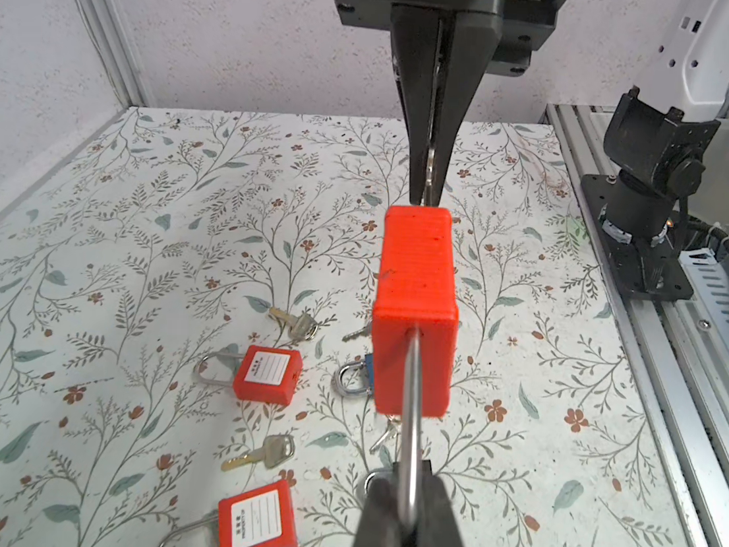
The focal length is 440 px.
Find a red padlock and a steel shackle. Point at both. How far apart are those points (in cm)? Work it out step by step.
Red padlock: at (417, 295), depth: about 10.7 cm
Steel shackle: at (410, 417), depth: about 9.2 cm
Gap across the image: about 2.2 cm
Depth gap = 10.7 - 9.2 = 1.5 cm
Distance = sqrt(gap across the image^2 + depth gap^2) = sqrt(2.2^2 + 1.5^2) = 2.7 cm
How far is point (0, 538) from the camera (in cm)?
29.5
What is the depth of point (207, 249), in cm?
49.8
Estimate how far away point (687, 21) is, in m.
0.375
